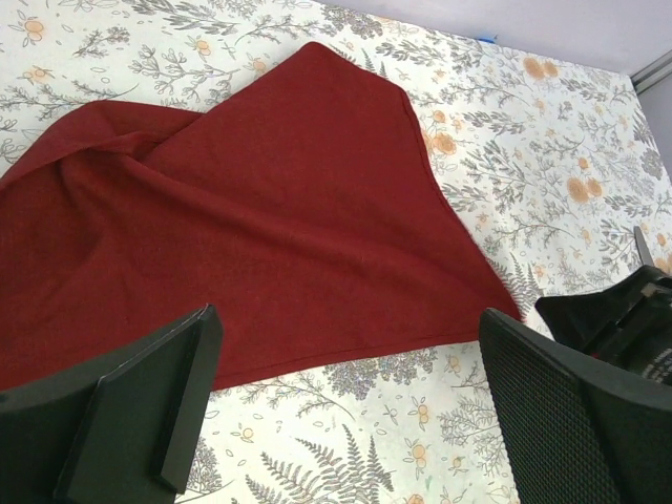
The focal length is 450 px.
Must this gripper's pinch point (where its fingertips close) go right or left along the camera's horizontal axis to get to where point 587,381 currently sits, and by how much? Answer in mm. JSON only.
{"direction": "right", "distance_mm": 43}

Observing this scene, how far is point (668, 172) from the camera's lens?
783 mm

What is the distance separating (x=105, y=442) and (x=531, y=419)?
9.0 centimetres

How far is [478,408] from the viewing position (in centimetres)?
44.0

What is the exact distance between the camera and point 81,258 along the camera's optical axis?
1.129 ft

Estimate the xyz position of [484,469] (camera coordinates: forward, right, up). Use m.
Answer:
(0.421, 0.142, -0.208)

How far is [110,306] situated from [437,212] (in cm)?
33.0

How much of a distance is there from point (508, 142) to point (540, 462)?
560 millimetres

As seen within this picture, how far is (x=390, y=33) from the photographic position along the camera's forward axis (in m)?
0.568

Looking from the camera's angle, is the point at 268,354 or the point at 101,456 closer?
the point at 101,456

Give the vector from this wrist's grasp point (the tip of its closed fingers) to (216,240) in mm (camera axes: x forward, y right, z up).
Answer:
(241, -105, 30)

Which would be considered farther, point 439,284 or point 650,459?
point 439,284

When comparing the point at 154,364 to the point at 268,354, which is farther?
the point at 268,354

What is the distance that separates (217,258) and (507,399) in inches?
12.07

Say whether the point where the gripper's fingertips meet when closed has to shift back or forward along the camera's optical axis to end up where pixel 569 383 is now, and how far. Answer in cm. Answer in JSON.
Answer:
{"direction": "back", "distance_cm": 6.5}

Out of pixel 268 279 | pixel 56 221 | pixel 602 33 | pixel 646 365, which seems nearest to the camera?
pixel 646 365

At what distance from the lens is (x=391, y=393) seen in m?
0.409

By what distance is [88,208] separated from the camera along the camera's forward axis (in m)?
0.351

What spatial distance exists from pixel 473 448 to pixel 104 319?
1.125ft

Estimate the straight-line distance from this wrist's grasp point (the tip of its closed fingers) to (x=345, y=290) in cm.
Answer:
27.5

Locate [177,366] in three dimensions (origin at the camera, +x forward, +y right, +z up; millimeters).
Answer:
(116, -40, -29)

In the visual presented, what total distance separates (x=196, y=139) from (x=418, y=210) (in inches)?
9.18

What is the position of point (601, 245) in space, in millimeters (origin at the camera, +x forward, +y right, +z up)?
(598, 361, 9)

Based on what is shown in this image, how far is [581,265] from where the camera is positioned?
1.867 ft

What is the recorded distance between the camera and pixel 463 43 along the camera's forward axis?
621 mm

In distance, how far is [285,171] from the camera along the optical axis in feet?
1.421

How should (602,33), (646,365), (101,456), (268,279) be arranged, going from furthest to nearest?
(602,33), (268,279), (646,365), (101,456)
